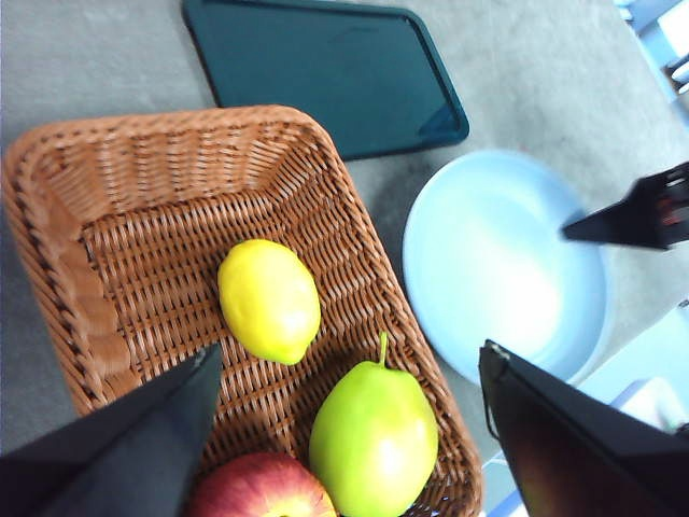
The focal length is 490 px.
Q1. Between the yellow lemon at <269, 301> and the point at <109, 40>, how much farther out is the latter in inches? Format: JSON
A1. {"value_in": 2.9}

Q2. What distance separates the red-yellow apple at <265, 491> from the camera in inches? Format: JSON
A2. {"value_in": 9.0}

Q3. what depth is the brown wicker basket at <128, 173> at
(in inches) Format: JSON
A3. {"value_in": 11.4}

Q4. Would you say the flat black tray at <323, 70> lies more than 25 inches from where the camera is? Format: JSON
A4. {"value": false}

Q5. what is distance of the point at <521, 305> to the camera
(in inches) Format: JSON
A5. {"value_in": 18.5}

